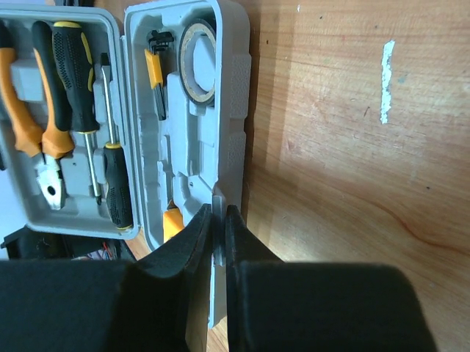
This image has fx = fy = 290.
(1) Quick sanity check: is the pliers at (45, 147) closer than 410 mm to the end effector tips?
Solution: Yep.
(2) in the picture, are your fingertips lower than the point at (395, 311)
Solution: Nope.
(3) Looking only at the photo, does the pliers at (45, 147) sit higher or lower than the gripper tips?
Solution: Higher.
